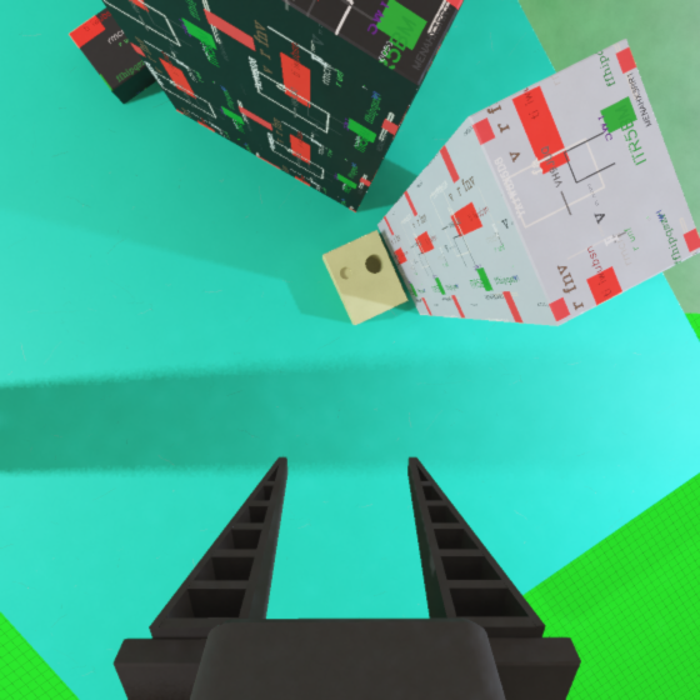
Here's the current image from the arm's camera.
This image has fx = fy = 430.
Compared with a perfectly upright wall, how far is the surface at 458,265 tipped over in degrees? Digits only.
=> 0
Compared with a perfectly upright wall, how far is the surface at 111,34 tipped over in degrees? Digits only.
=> 90
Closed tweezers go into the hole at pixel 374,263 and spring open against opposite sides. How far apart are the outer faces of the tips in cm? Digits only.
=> 1.7
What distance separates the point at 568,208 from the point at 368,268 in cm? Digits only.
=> 23.8
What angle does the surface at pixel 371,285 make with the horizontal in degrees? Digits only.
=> 0
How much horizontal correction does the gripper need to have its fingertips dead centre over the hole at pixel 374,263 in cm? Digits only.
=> 10.7
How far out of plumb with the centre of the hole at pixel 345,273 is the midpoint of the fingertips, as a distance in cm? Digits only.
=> 9.1
